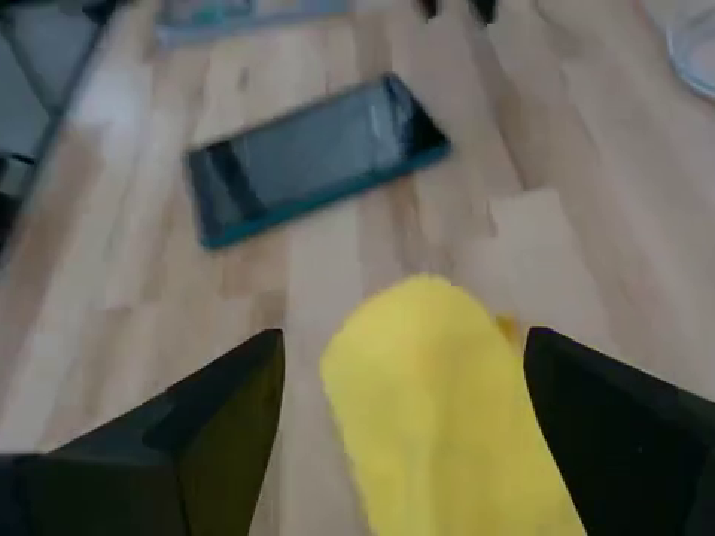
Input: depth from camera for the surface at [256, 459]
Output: 8.5 centimeters
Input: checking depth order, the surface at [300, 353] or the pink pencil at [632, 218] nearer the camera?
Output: not visible
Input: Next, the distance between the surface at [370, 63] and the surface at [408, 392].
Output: 31.9 centimeters
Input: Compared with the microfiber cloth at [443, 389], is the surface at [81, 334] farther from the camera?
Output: yep
